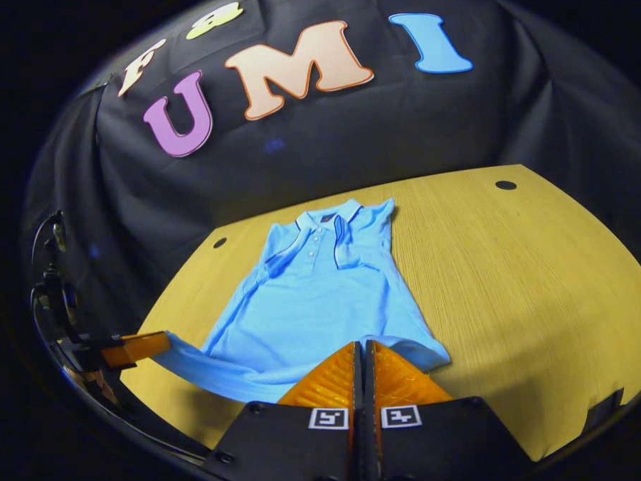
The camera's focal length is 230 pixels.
Depth-wise, of the surface at (499, 204) and the surface at (386, 168), the nearer is the surface at (499, 204).
Of the surface at (491, 344) and the surface at (245, 366), nearest the camera position is the surface at (491, 344).
Of the surface at (514, 254) and the surface at (459, 160), the shallower in depth is the surface at (514, 254).
In the real scene, the surface at (491, 344) and the surface at (459, 160) are separated by 567 mm, point to point.
The surface at (438, 303) has a depth from the camera of 251 mm.
Going straight from the surface at (386, 168) to the surface at (245, 366) covers 604 mm.
